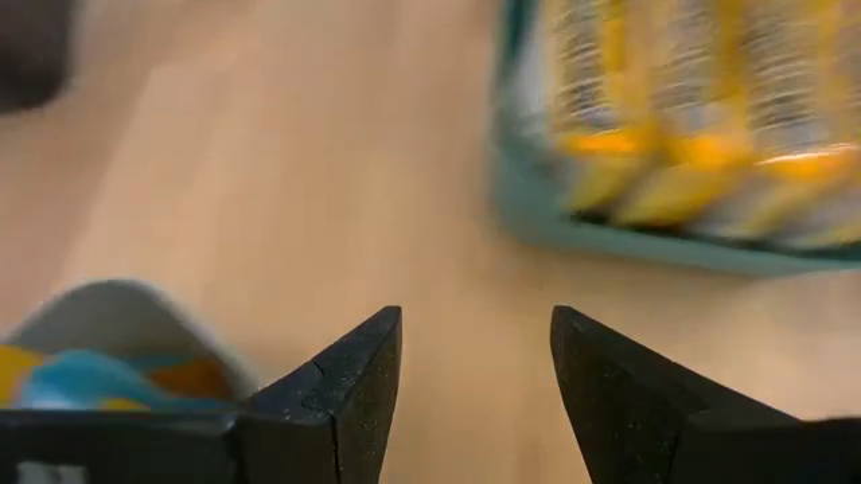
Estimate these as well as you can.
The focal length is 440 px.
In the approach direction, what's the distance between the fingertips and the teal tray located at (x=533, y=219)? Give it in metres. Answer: 0.099
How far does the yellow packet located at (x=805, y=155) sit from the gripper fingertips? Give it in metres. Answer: 0.142
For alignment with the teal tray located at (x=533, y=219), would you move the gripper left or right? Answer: right
